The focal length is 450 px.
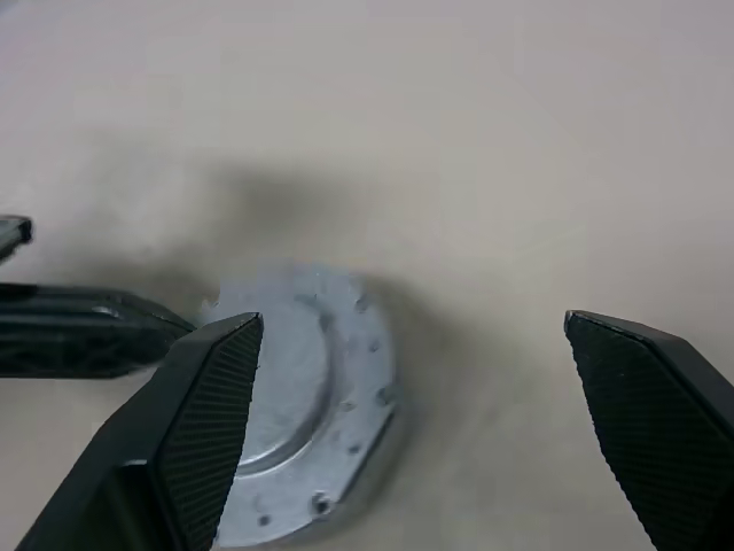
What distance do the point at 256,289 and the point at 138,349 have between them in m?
0.046

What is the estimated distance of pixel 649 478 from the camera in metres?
0.070

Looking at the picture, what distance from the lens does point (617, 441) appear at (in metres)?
0.079

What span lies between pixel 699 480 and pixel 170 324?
0.151 metres

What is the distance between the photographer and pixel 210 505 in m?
0.067

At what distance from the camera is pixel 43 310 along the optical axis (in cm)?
15.0

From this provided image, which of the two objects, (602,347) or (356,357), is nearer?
(602,347)

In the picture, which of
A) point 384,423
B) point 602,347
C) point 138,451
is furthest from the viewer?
point 384,423

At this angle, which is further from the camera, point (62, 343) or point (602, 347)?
point (62, 343)

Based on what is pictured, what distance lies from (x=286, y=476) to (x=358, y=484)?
22mm

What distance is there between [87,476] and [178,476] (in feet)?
0.035

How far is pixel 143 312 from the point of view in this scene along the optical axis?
157 millimetres

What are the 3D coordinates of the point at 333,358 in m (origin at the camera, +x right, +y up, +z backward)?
(-0.009, -0.026, -0.142)

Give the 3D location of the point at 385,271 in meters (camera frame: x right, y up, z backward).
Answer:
(0.010, 0.002, -0.197)

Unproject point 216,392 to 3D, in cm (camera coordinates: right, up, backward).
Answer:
(-2.4, -1.9, -7.3)

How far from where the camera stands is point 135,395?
0.065 m

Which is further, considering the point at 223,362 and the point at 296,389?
the point at 296,389

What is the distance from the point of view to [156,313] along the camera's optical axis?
6.30 inches

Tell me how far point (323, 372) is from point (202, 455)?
0.246 ft

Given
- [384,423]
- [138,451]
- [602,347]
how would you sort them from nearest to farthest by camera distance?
[138,451], [602,347], [384,423]

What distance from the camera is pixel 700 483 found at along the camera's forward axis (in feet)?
0.200

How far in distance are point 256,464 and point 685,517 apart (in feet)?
0.352

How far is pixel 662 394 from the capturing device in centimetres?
6.9
